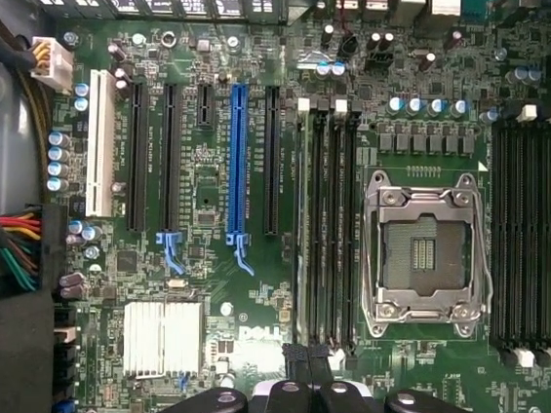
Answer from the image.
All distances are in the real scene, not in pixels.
Distance of the spot at 71,47 relative to the spot at 124,315? 17.0 cm
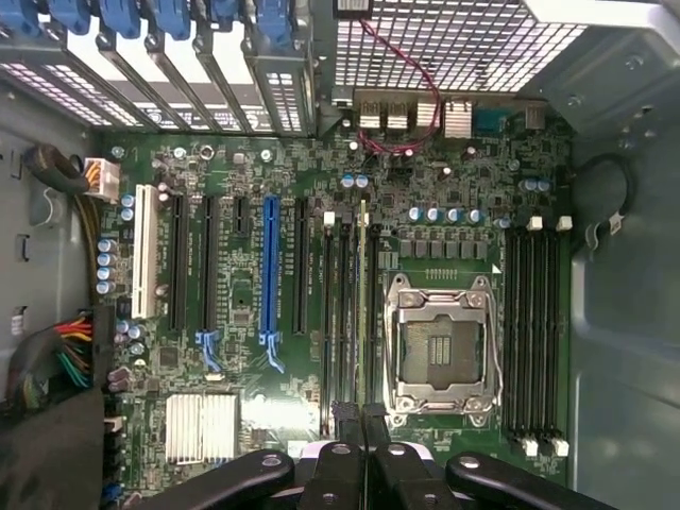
Distance of the spot at 588,267 relative to the spot at 214,323? 25.3 cm
